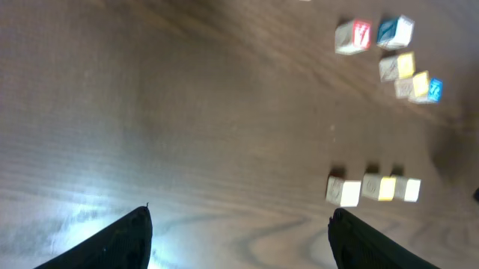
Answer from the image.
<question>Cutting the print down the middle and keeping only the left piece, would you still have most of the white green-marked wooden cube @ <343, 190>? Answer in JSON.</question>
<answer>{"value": "no"}</answer>
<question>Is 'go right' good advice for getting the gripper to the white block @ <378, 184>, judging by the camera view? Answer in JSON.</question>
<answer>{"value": "yes"}</answer>
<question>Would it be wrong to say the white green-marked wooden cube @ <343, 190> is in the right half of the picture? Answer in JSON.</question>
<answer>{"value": "no"}</answer>
